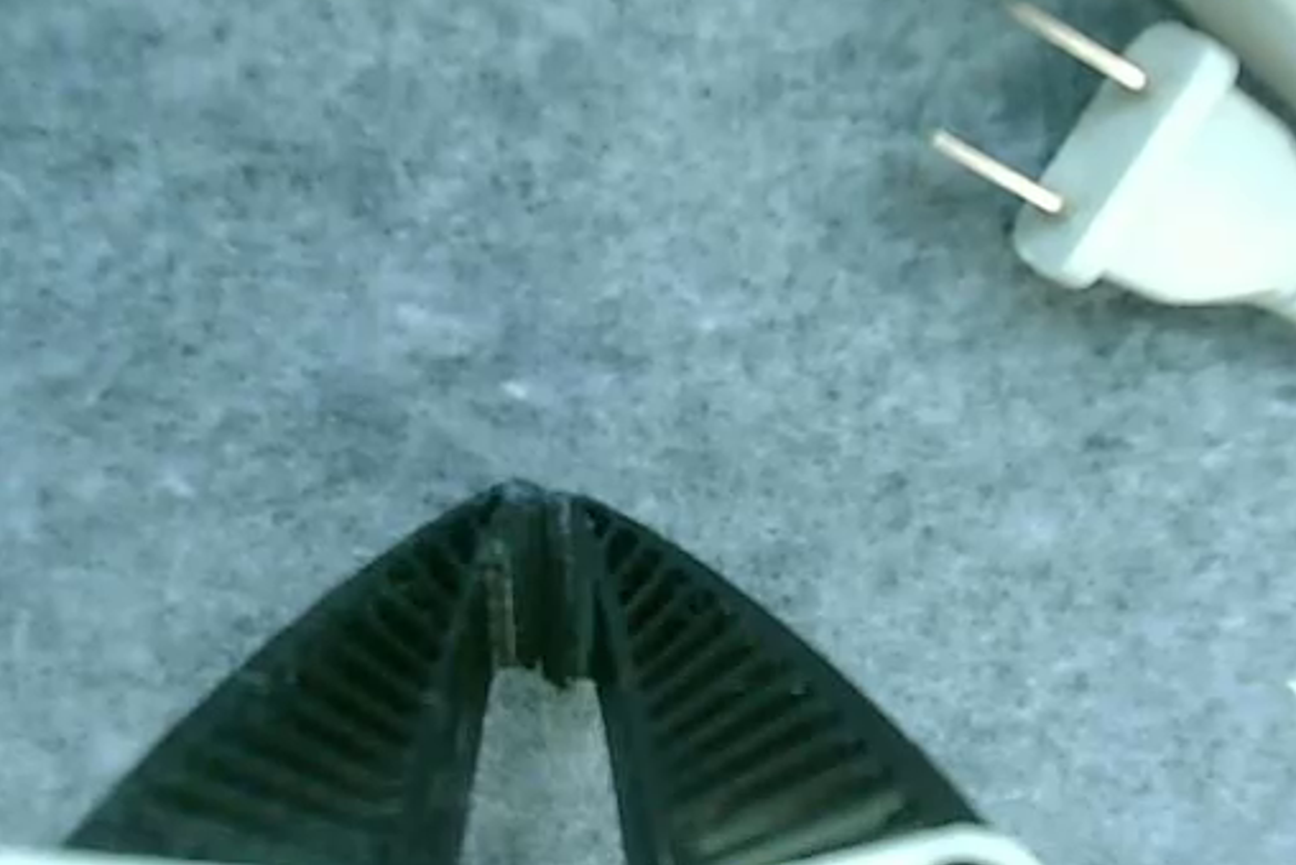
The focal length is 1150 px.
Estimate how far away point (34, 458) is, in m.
0.118
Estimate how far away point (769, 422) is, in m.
0.118
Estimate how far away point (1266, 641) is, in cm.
12.6
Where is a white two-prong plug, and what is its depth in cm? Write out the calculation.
Location: (1177, 195)
Endpoints: (1164, 301), (1224, 50)
Size in the image = sqrt((1224 - 1164)**2 + (301 - 50)**2) = 258 px
Physical size ~ 2.3 cm
Depth = focal length * physical size / size in the image = 1150 * 2.3 / 258 = 10.3 cm
